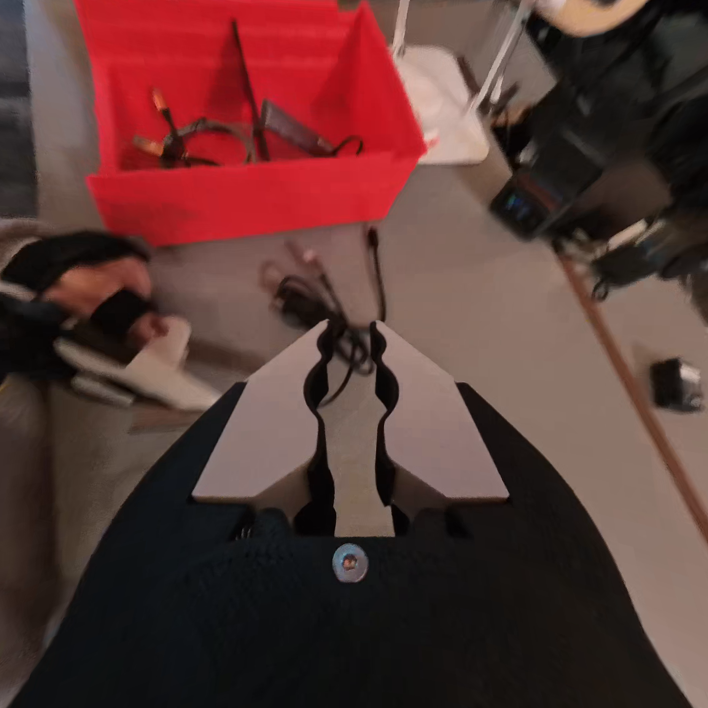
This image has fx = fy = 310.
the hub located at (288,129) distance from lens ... 29.8 centimeters
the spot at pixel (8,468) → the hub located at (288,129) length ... 37.6 centimeters
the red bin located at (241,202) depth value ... 28.3 centimeters
